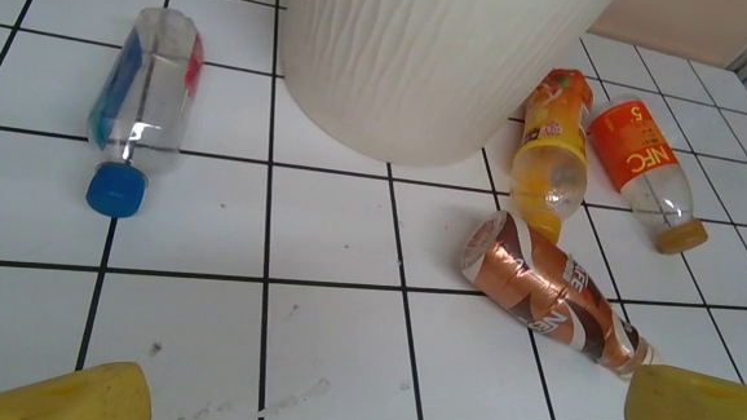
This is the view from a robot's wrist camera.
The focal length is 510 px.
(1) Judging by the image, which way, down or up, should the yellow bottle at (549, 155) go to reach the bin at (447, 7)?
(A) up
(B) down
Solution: A
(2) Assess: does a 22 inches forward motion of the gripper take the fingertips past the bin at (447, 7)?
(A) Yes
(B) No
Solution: A
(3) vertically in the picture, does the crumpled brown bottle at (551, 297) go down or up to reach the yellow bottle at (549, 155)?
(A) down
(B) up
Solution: B
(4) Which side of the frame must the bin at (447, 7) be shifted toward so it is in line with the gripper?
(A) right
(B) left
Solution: B
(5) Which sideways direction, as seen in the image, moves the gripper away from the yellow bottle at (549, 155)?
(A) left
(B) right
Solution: A
